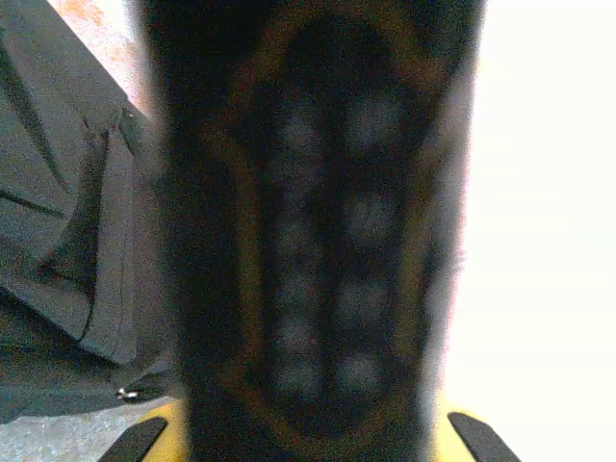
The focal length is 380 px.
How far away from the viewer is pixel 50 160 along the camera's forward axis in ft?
0.84

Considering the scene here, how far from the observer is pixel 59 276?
0.23 m

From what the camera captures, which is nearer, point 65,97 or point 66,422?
point 65,97

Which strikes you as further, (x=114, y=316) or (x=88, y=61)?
(x=88, y=61)

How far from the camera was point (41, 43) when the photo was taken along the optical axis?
28.9 centimetres

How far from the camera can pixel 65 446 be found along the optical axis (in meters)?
0.33

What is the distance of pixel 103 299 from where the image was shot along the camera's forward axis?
0.814ft

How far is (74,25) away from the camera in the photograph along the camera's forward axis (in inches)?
19.09

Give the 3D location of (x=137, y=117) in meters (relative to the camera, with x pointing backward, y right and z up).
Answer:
(-0.424, -0.187, 0.128)

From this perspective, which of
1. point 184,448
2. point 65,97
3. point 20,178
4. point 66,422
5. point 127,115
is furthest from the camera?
point 127,115

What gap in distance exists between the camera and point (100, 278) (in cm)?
25.3

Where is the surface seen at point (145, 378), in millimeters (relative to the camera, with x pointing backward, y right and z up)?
(-268, -112, -105)

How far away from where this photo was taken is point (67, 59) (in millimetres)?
319

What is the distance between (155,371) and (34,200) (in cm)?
14.2

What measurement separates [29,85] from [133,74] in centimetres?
31.5

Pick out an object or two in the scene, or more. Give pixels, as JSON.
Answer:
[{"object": "book", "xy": [317, 240]}]

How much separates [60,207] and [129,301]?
3.06 inches

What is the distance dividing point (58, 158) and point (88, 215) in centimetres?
4.3
